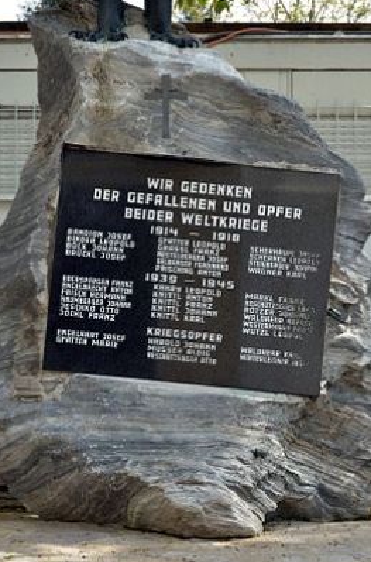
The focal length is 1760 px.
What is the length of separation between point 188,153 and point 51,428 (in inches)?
68.0

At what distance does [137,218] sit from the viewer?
30.8 ft

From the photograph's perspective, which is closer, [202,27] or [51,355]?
[51,355]

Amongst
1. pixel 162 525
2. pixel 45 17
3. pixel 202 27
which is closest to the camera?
pixel 162 525

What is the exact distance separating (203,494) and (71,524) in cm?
78

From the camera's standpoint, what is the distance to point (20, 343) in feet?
30.3

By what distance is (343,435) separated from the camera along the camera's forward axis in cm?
935

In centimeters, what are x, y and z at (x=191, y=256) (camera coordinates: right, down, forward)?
(3, -13, 939)

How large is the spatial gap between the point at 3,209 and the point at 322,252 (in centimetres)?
223

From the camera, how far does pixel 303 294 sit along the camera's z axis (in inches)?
371

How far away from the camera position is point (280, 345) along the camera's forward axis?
30.6 ft

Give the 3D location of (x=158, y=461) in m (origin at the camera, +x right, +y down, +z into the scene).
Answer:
(-0.13, 0.89, 8.69)

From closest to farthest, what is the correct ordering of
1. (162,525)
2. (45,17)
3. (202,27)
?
1. (162,525)
2. (45,17)
3. (202,27)

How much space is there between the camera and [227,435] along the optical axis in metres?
8.91

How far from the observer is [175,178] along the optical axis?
947cm

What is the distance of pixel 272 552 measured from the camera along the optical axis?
8053 millimetres

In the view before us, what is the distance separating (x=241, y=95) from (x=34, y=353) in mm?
1870

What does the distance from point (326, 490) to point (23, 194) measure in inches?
92.0

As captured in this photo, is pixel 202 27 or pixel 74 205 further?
pixel 202 27

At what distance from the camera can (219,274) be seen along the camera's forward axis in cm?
939

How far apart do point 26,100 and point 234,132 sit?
4.70m

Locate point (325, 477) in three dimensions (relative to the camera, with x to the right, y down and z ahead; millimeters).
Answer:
(728, 1026, 9212)
